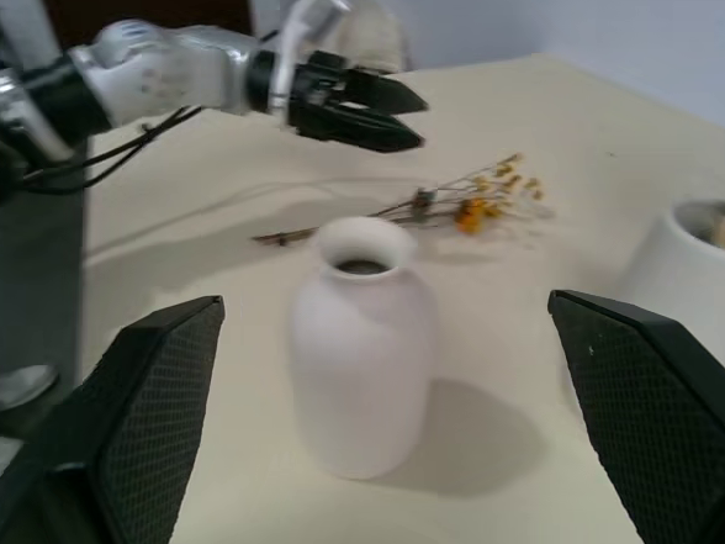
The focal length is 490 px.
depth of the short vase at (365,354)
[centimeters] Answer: 21.5 centimeters
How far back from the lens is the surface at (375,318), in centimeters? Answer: 20.9 centimeters
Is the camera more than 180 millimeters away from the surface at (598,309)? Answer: nope
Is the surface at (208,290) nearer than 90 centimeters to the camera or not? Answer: yep
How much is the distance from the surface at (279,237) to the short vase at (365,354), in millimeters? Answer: 243 millimeters
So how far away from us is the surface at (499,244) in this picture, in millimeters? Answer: 442 millimeters
